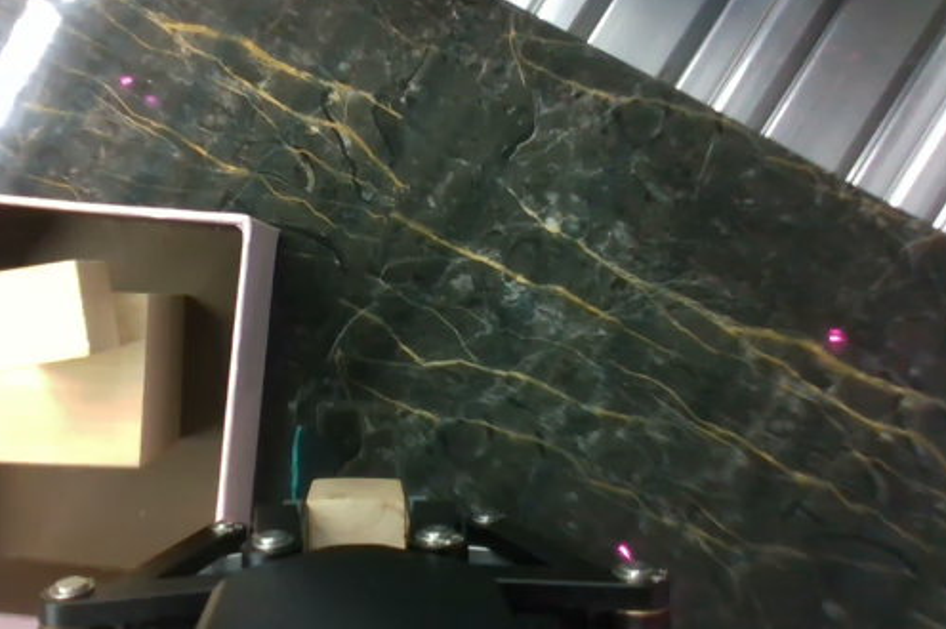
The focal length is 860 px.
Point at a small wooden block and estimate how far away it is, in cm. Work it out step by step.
Position in the image: (48, 321)
Opposite edges: (38, 265), (53, 361)
Span in pixels = sqrt((53 - 38)^2 + (361 - 265)^2) = 97 px
Actual span ≈ 3.0 cm
Depth = focal length * actual span / span in pixels = 860 * 3.0 / 97 = 26.6 cm
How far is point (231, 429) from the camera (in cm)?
27.8
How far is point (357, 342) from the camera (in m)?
0.348
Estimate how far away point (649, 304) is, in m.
0.346
